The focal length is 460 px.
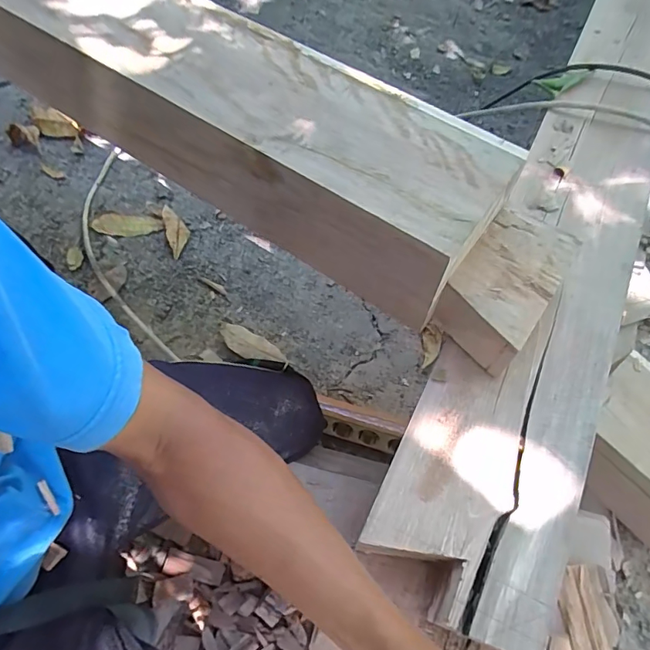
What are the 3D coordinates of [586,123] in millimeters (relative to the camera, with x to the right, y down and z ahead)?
(393, -301, 702)

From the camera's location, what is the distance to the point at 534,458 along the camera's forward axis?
1.453 feet

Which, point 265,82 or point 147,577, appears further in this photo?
point 147,577

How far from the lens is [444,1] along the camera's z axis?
1.579 meters

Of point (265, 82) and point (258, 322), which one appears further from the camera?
point (258, 322)

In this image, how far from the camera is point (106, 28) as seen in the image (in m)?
0.566

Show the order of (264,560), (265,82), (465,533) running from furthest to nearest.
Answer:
1. (265,82)
2. (465,533)
3. (264,560)

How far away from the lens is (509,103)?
794mm

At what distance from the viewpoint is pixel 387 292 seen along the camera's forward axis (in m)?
0.495

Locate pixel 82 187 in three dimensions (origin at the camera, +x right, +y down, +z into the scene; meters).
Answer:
(-0.543, -0.304, 1.069)

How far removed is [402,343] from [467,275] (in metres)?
0.426

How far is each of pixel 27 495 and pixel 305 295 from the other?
1.990 ft

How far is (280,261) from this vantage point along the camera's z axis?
98.5cm

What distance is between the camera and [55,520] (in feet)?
1.435

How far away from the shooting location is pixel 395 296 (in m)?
0.493

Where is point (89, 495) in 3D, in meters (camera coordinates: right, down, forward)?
(-0.243, 0.177, 0.472)

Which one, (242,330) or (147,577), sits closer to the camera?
(147,577)

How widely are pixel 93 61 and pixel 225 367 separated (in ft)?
1.230

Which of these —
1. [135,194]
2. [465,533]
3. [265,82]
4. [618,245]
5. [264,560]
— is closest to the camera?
[264,560]

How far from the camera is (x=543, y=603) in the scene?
0.377 meters

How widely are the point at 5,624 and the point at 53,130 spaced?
1106 mm

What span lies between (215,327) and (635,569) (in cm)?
81.9

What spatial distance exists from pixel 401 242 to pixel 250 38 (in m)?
0.337
